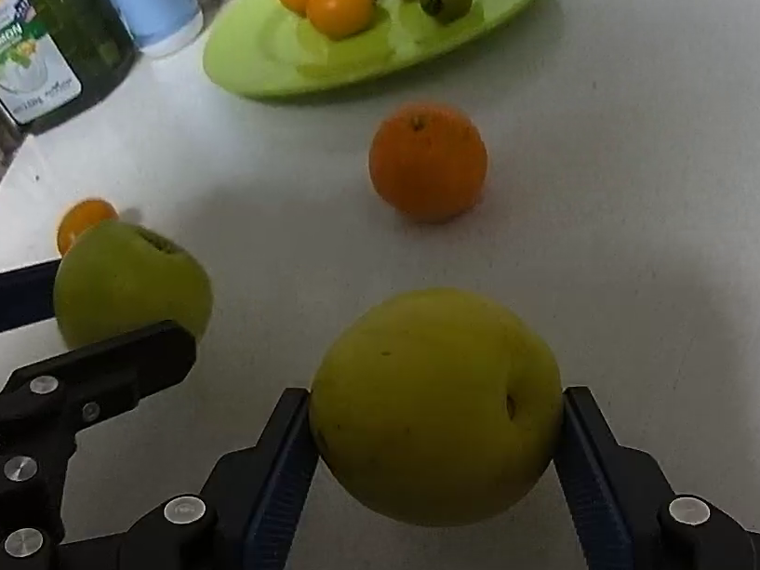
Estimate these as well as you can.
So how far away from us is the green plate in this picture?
About 13.0 inches from the camera.
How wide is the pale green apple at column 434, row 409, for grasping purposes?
Approximately 1.8 inches.
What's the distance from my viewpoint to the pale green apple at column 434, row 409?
Roughly 3.8 inches.
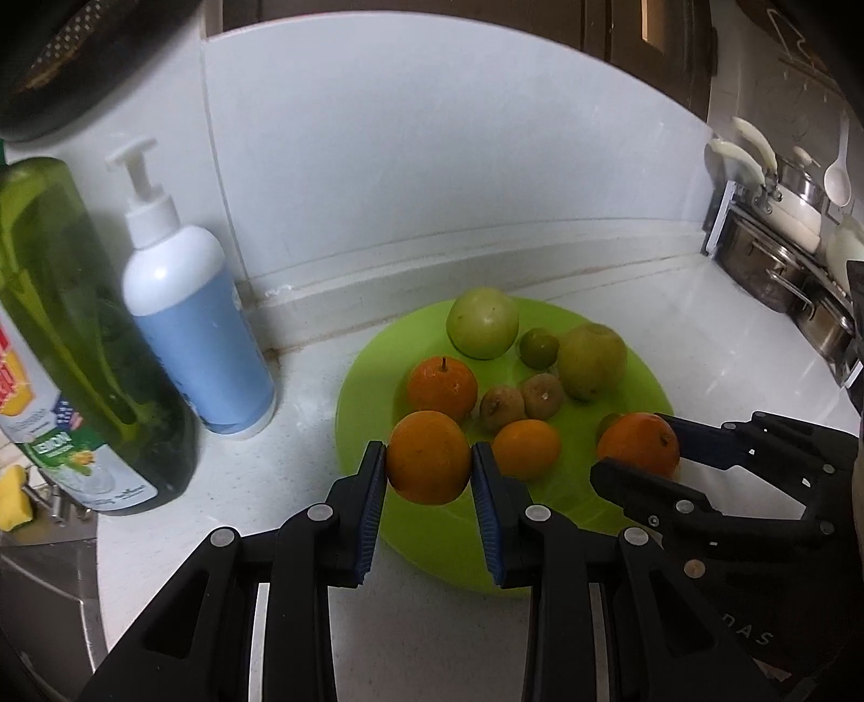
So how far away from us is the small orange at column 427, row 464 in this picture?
About 4.1 inches from the camera.
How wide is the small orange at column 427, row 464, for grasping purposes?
Approximately 1.1 inches.
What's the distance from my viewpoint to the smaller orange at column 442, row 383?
Roughly 7.2 inches.
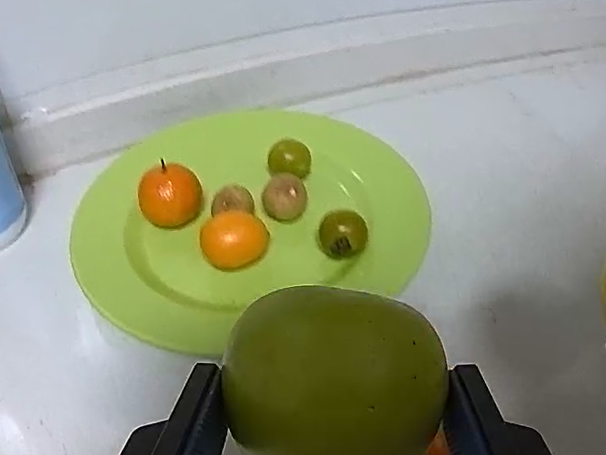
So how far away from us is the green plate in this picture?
About 12.1 inches from the camera.
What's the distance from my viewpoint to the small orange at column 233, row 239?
Roughly 11.9 inches.
